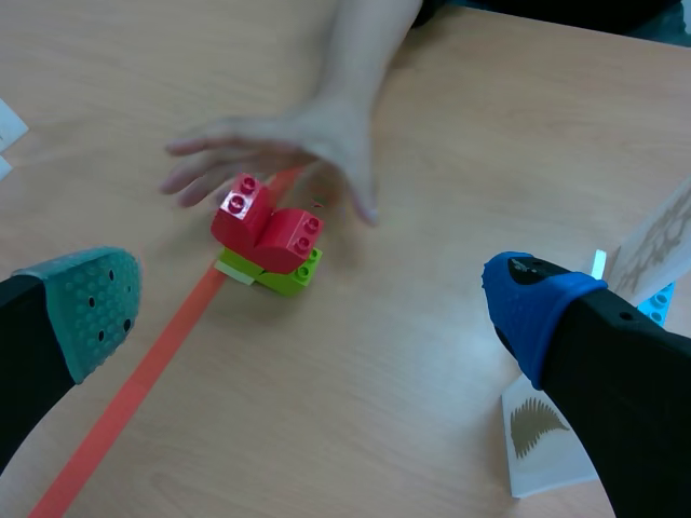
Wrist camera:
point (x=396, y=275) range from camera ... 0.354 meters
point (x=67, y=289) depth value ... 0.086 meters
closest between point (x=384, y=463) and point (x=7, y=268) ... Point (x=384, y=463)
estimated depth of point (x=188, y=379) ... 0.315 meters
point (x=452, y=444) depth estimate ... 0.287 meters
